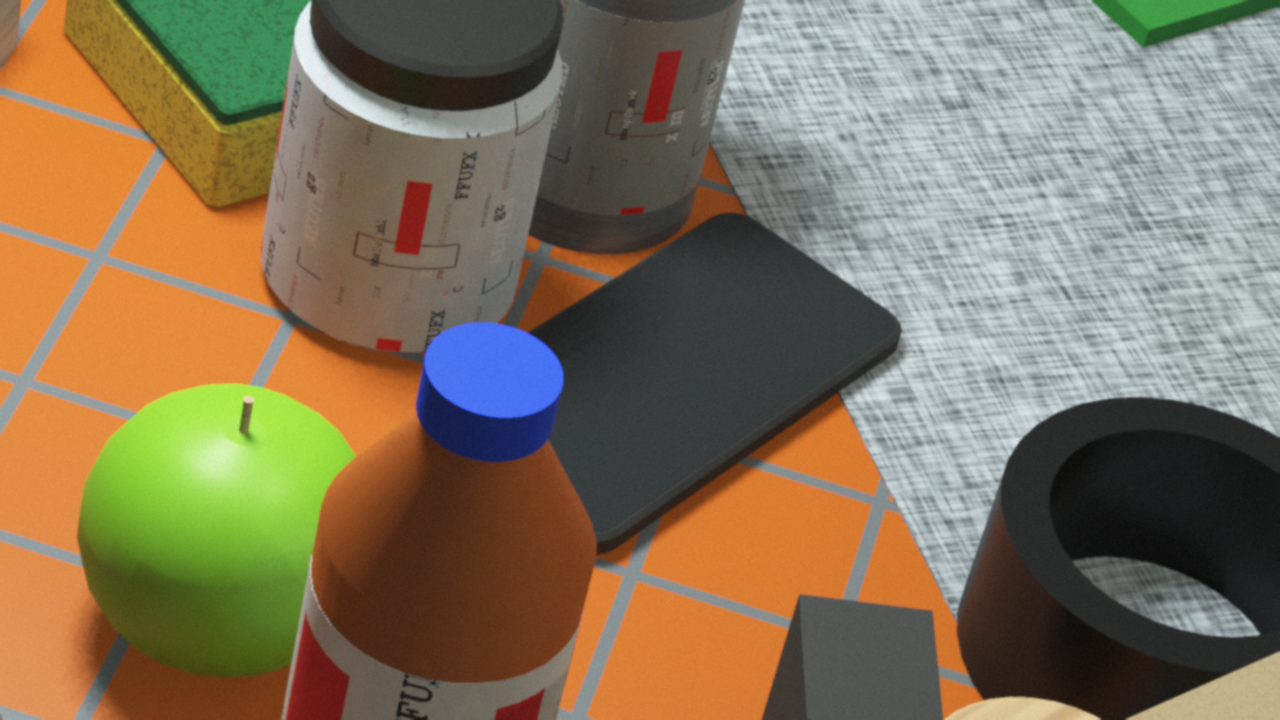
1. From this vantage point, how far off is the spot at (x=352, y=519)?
84.2 cm
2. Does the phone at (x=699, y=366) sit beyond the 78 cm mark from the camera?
yes
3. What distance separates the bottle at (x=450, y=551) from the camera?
83.1 cm
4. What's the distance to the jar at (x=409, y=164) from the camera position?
101.6 cm
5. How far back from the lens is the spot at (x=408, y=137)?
101.1 cm
